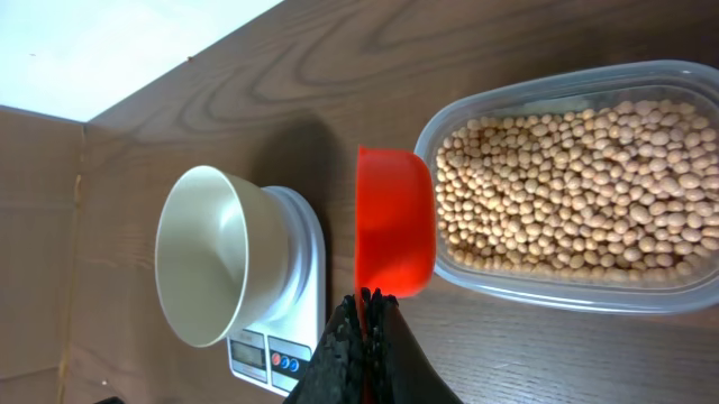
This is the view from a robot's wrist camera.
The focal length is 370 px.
**What's the camera depth reading for the spot at pixel <329, 82>? Use a full sentence.**
The z-distance from the camera to the spot at pixel <329, 82> is 15.6in.

**Depth order question: does the spot at pixel <566, 330> come after the spot at pixel <124, 21> going away from the camera?**
No.

**Camera-wise, the spot at pixel <445, 95> or the spot at pixel <280, 85>, which is closer? Use a full sentence.**
Of the spot at pixel <445, 95> and the spot at pixel <280, 85>, nearest the camera position is the spot at pixel <445, 95>.

**How far is the spot at pixel <189, 214> from where the picture was taken? Use a full sentence.**
In this image, the depth of the spot at pixel <189, 214> is roughly 15.8in.

**What's the distance from my viewpoint to the spot at pixel <149, 290>? Use a full sentence.**
The camera's distance to the spot at pixel <149, 290> comes out to 24.7in.

